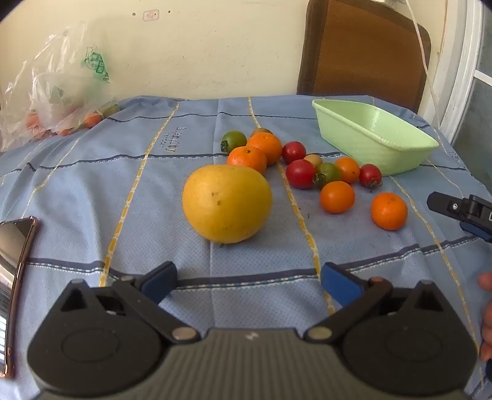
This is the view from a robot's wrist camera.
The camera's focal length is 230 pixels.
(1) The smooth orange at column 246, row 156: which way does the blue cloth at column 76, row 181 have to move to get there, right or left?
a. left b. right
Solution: b
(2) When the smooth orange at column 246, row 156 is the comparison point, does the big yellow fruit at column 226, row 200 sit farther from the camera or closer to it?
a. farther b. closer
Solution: b
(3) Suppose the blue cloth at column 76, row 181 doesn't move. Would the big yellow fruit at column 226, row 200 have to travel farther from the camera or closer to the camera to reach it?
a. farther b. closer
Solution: a
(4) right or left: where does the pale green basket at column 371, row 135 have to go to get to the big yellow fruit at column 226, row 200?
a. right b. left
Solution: b
